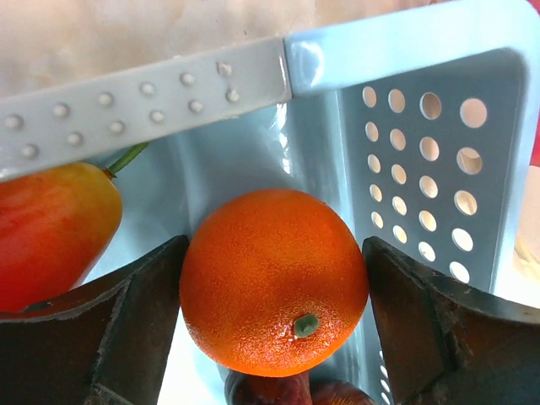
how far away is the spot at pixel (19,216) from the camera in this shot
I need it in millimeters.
91 millimeters

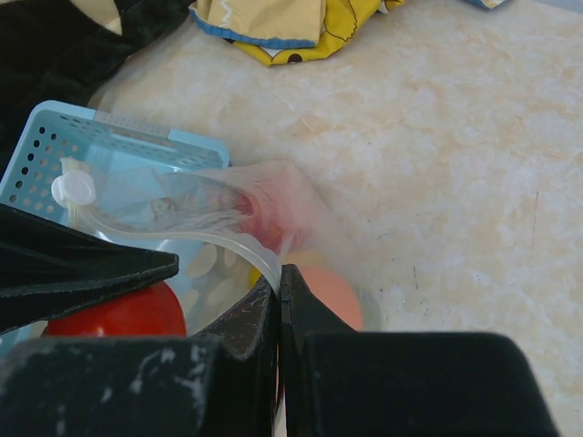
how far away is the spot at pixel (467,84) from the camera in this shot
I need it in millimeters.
416 millimeters

